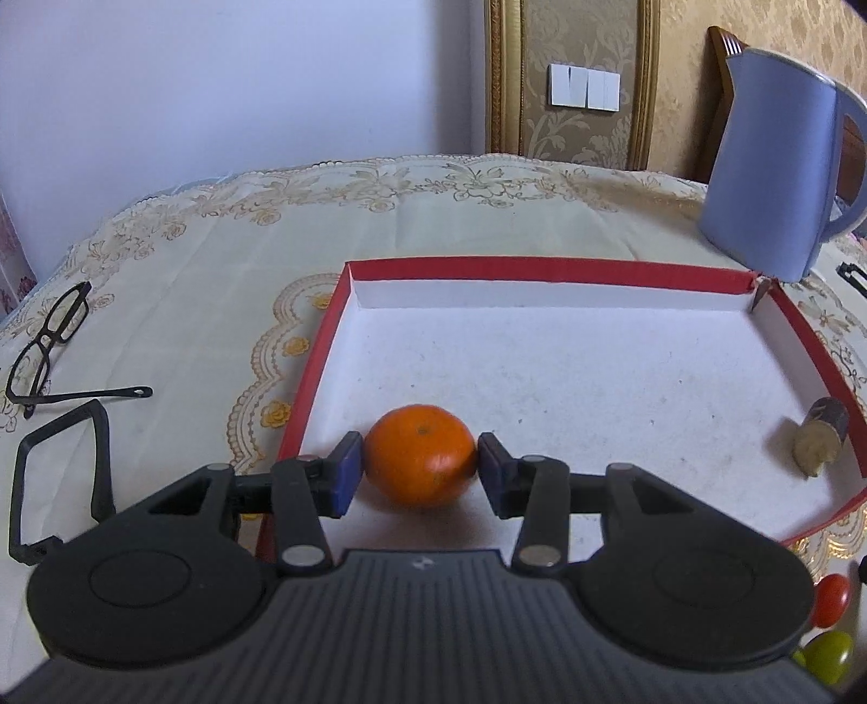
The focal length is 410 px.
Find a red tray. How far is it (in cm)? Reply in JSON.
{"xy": [542, 271], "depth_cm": 24.0}
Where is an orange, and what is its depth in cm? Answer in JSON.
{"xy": [419, 458], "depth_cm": 13.3}
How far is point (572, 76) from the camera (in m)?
0.631
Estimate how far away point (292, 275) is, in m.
0.300
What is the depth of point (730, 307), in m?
0.239
